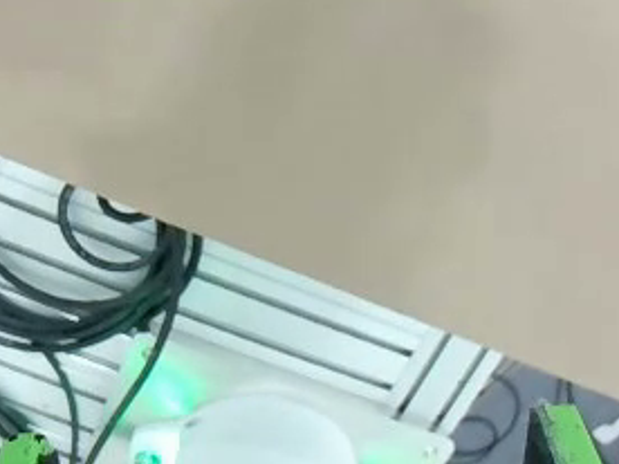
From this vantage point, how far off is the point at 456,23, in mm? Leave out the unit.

311

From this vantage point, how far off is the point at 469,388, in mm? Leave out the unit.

558

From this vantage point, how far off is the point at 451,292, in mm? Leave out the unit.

360

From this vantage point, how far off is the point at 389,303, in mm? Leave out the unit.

361

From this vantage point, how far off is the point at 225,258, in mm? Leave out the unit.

505

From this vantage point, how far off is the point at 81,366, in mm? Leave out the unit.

534

